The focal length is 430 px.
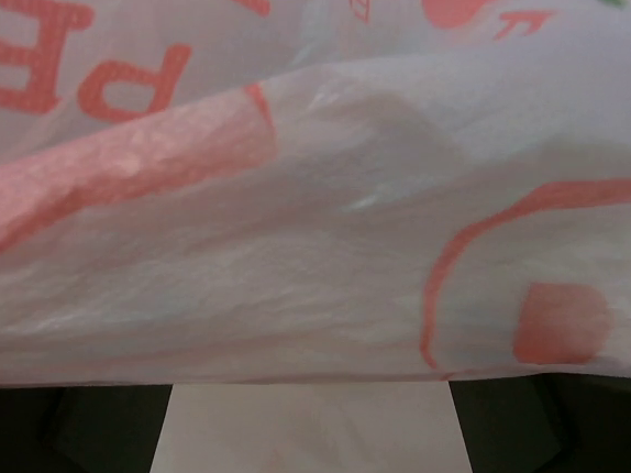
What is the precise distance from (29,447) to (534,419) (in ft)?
0.290

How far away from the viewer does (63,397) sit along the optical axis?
0.249 ft

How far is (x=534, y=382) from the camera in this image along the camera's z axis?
8.3 cm

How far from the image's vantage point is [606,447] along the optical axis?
0.063m

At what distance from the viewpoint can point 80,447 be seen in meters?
0.081

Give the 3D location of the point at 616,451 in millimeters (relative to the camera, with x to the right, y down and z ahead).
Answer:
(43, 31, 61)

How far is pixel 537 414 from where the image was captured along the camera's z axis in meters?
0.081

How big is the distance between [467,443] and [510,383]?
3.5 centimetres

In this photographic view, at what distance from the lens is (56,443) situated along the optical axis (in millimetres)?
73

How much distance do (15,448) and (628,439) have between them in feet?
0.290

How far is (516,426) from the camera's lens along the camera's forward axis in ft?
0.293

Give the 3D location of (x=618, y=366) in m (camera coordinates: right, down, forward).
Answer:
(0.053, 0.023, 0.076)

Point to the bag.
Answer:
[313,197]

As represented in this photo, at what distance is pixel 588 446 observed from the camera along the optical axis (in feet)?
0.219
